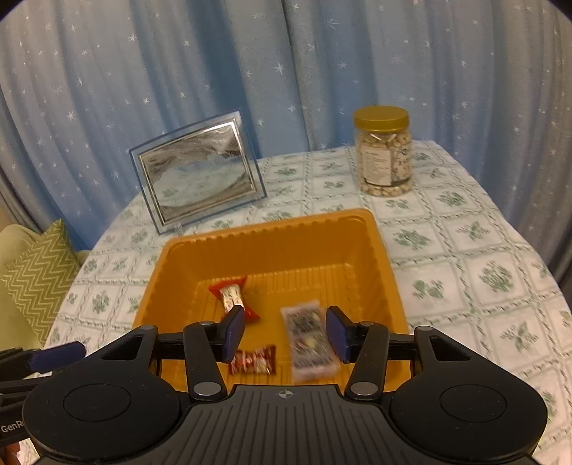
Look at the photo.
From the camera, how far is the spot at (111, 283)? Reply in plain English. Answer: The spot at (111, 283) appears at a camera distance of 40.1 centimetres.
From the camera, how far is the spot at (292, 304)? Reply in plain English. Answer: The spot at (292, 304) appears at a camera distance of 30.7 centimetres.
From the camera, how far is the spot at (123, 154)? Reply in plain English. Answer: The spot at (123, 154) appears at a camera distance of 69.4 centimetres.
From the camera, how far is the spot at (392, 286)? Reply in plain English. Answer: The spot at (392, 286) appears at a camera distance of 22.2 centimetres.
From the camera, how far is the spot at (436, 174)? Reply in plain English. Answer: The spot at (436, 174) appears at a camera distance of 44.1 centimetres.
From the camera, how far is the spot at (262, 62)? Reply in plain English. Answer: The spot at (262, 62) appears at a camera distance of 48.7 centimetres.
